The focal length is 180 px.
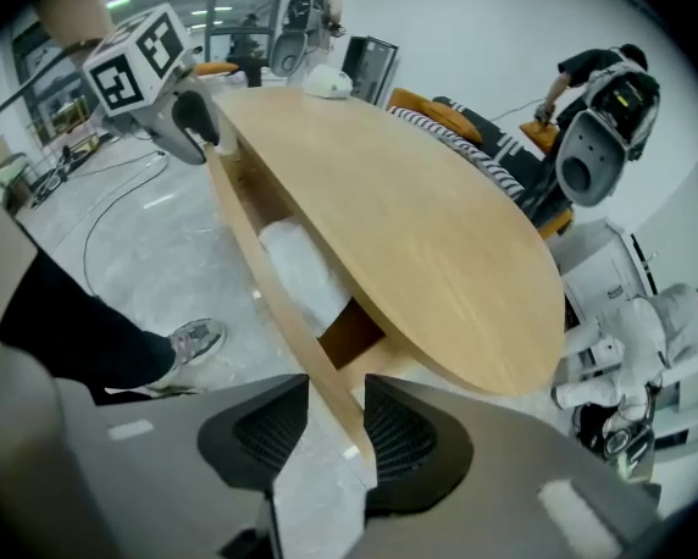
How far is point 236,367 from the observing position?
16.02 inches

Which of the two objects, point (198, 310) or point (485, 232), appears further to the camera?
point (198, 310)

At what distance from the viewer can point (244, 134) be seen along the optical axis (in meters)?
0.18

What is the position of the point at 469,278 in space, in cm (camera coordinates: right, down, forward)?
(10.0, -0.1, 14.0)

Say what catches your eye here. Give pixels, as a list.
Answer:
- white bag [304, 269]

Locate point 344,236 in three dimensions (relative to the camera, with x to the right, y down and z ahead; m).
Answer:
(-0.003, -0.030, 0.125)

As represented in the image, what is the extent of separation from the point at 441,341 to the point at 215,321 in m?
0.53

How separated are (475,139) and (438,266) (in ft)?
6.43

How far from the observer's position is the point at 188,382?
0.35 metres

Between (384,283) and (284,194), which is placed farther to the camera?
(284,194)

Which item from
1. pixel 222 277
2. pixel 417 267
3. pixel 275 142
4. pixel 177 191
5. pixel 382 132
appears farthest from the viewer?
pixel 177 191

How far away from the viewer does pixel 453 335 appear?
10.8 cm

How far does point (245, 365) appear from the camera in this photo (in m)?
0.42

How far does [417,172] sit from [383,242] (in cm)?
16.4

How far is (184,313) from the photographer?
0.43 metres

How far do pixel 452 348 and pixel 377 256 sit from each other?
0.248ft

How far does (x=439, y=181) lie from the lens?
0.23 m

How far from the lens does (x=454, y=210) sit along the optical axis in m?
0.20
